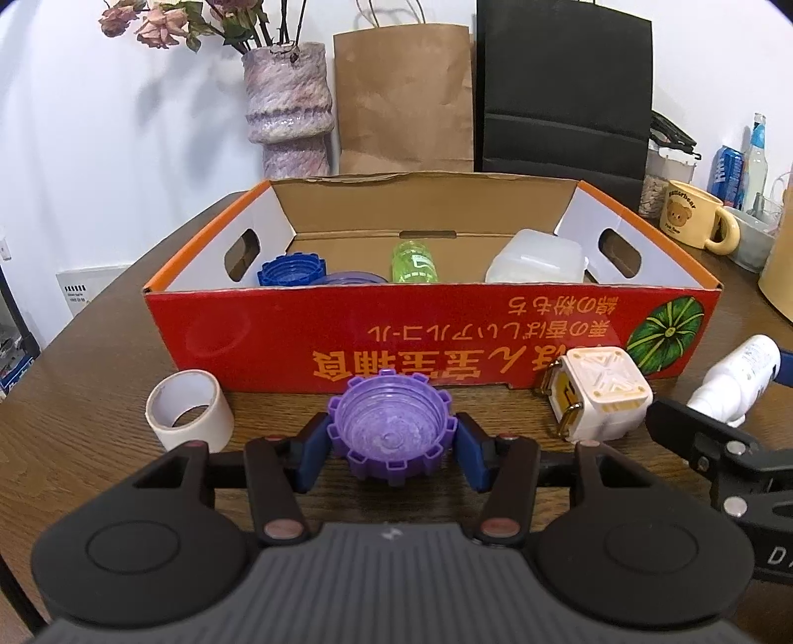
Moving the red cardboard box at (278, 341) so it sits at the blue lid at (290, 273): farther from the camera, or closer to the camera?
[A] closer
[B] farther
B
Is the width of the purple toothed lid at (391, 427) over 10cm?
[A] No
[B] Yes
A
To land on the cream cube-shaped box at (597, 393), should the green bottle move up or down on screen?
[A] up
[B] down
B
Seen from the wrist camera, is moving the blue lid at (290, 273) toward the green bottle a move to the right or to the left?
[A] right
[B] left
A
in terms of distance from the camera, is the cream cube-shaped box at (597, 393) farther or closer than the blue lid at (290, 273)?
[A] farther
[B] closer
B
